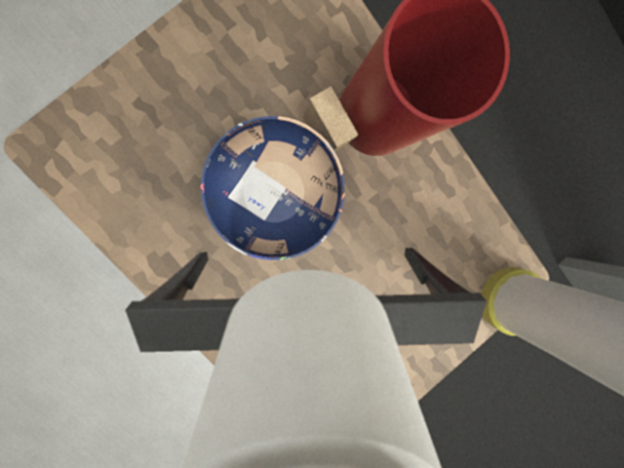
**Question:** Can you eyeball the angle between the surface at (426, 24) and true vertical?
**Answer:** 0 degrees

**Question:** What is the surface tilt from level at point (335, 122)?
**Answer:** 0 degrees

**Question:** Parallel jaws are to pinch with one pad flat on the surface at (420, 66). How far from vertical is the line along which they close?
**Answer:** 90 degrees

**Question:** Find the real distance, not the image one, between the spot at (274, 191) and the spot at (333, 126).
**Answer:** 4.1 inches

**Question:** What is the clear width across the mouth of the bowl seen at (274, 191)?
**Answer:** 5.4 inches

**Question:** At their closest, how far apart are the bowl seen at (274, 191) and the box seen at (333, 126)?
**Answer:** 0.2 inches

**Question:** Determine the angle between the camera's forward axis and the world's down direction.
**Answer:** 10 degrees

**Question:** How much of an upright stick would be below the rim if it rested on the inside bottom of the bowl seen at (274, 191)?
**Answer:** 2.4 inches

